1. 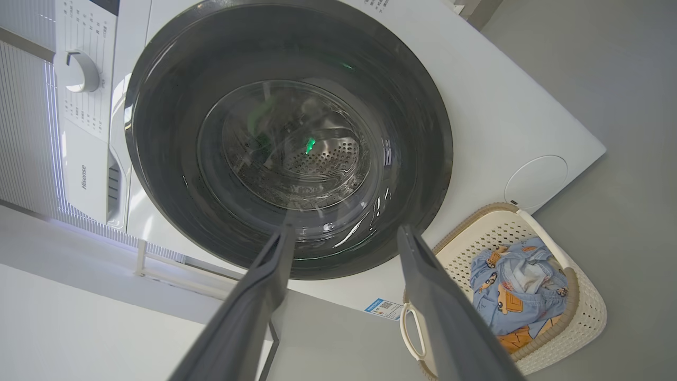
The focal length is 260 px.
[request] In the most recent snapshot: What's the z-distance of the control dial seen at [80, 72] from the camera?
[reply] 0.311 meters
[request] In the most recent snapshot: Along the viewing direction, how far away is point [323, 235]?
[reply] 0.488 meters
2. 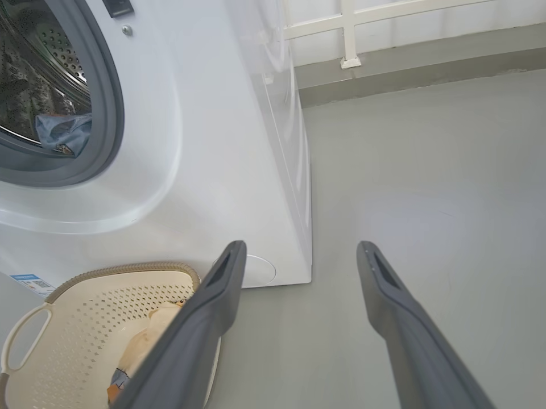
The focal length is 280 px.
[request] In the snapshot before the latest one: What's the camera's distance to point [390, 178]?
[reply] 0.409 meters
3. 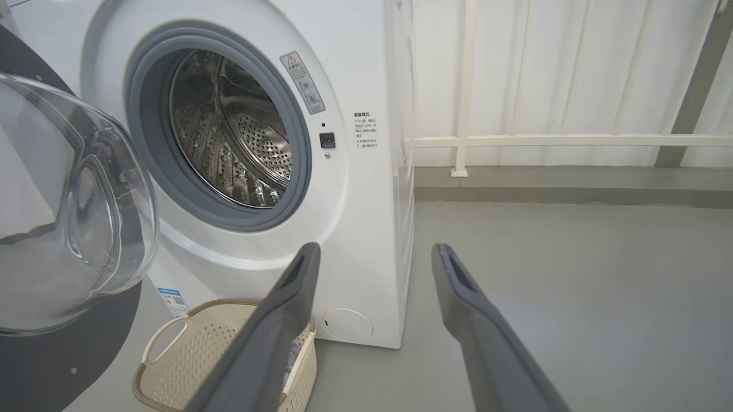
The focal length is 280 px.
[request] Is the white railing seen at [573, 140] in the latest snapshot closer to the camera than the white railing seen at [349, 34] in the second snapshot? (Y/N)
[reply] N
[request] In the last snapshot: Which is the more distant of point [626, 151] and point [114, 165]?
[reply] point [626, 151]
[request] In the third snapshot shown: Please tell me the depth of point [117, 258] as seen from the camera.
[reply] 0.322 meters
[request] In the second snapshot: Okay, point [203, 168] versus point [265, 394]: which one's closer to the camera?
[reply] point [203, 168]
